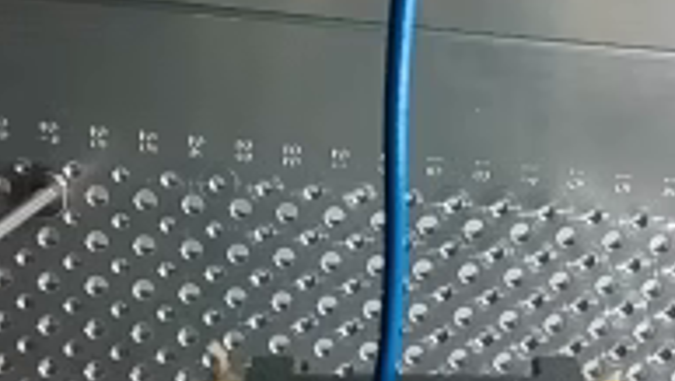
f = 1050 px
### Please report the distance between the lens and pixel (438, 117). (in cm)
43.6 centimeters or so.

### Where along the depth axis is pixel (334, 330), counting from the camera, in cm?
Depth: 46.0 centimeters.

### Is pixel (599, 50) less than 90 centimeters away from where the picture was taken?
yep

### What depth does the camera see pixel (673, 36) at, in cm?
I'd estimate 42.3 centimeters.

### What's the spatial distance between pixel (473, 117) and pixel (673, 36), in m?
My estimate is 0.086 meters.

